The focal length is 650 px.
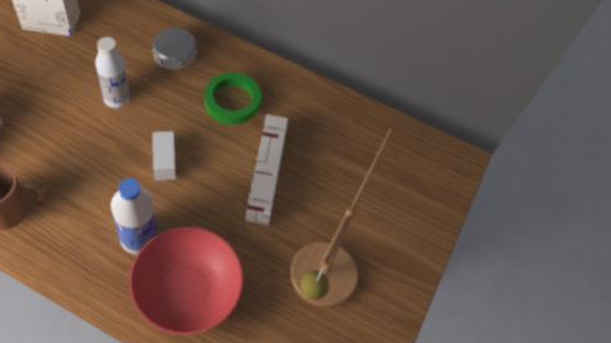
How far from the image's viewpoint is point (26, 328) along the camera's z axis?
6.088 ft

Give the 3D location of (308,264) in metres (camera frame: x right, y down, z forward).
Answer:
(0.004, 0.152, 1.077)

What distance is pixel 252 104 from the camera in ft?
3.971

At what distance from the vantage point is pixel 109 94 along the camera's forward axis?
45.71 inches

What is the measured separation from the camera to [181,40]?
125.1 centimetres

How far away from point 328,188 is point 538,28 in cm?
43.1

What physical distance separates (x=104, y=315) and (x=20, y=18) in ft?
2.042

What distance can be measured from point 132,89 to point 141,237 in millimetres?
344

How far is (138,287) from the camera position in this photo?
1.002 m

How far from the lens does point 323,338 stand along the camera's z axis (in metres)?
1.034

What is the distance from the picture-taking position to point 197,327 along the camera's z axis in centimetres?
98.4

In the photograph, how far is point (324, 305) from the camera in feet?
3.441

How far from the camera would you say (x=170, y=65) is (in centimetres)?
124.0

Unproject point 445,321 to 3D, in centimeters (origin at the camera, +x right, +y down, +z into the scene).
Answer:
(42.3, 45.7, 204.3)

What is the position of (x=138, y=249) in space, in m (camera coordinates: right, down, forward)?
(-0.270, 0.126, 1.043)
